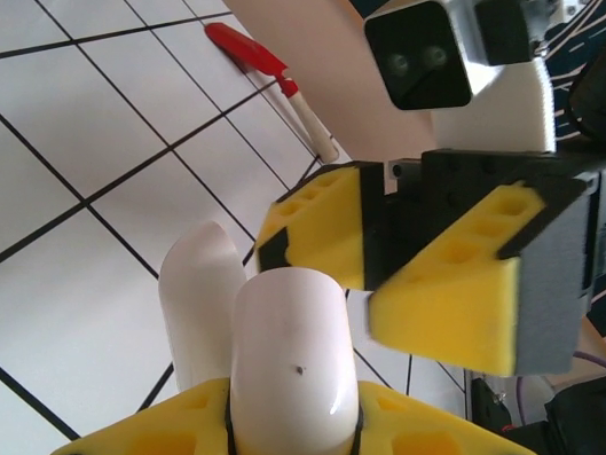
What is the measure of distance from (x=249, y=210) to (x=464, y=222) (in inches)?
10.19

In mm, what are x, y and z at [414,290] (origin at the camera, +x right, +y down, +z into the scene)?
(30, 17, 121)

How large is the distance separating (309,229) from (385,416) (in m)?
0.113

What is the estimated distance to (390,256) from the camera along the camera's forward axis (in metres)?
0.218

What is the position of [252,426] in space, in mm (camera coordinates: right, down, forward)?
(-8, 30, 66)

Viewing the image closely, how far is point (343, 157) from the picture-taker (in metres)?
0.615

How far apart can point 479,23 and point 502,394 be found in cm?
53.2

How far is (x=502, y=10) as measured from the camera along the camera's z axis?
150 millimetres

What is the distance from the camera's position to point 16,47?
0.920ft

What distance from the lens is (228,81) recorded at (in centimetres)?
46.9

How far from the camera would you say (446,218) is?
0.194m

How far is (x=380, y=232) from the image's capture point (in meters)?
0.211

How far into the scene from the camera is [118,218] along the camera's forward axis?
0.272m

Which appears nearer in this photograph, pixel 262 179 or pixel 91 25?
pixel 91 25

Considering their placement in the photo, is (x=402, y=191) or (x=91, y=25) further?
(x=91, y=25)

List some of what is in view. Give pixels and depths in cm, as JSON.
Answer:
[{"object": "red spatula", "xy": [266, 67], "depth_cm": 50.3}, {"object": "white charging case", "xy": [294, 387], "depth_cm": 6.5}]

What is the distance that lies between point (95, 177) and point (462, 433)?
0.262 meters

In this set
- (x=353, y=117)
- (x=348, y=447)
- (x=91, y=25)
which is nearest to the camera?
(x=348, y=447)
